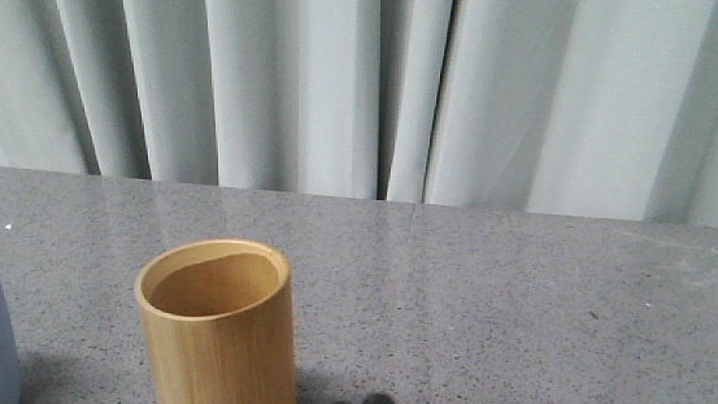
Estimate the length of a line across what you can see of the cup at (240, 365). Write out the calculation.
Physical span ≈ 7.5 cm
Edge pixels: (152, 370), (293, 363)
Span in the image = sqrt((293 - 152)^2 + (370 - 363)^2) = 141 px
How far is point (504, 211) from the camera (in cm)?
73.5
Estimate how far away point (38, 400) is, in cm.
44.1
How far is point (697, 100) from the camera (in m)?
0.631
